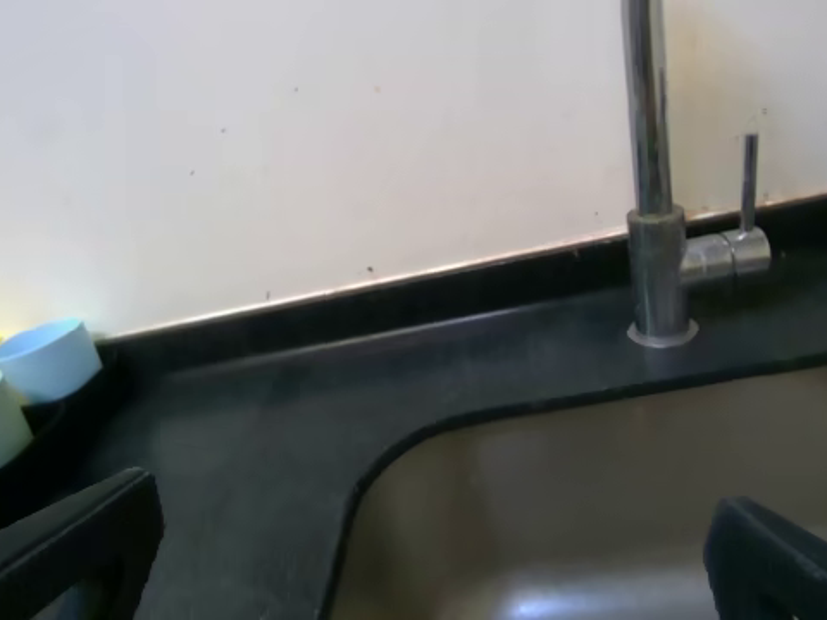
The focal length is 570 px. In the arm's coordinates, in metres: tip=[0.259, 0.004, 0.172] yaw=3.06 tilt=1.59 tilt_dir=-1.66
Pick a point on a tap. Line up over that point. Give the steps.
Tap: at (674, 260)
Where the gripper would land: below the image
Error right in the image ≈ 0.140 m
Error up in the image ≈ 0.305 m
Image right, in the arm's axes = (cos(yaw), sin(yaw)) = (cos(3.06), sin(3.06)) = (-0.997, 0.082)
Image up, in the arm's axes = (-sin(yaw), cos(yaw)) = (-0.082, -0.997)
Move = error right × image right + error up × image up = 0.140 × (-0.997, 0.082) + 0.305 × (-0.082, -0.997) = (-0.165, -0.293) m
Target = tip + move = (0.259, 0.004) + (-0.165, -0.293) = (0.094, -0.289) m
Length of the move = √((-0.165)² + (-0.293)²) = 0.336 m
Lined up already (within 0.02 m)? 0.336 ≥ 0.02, so no
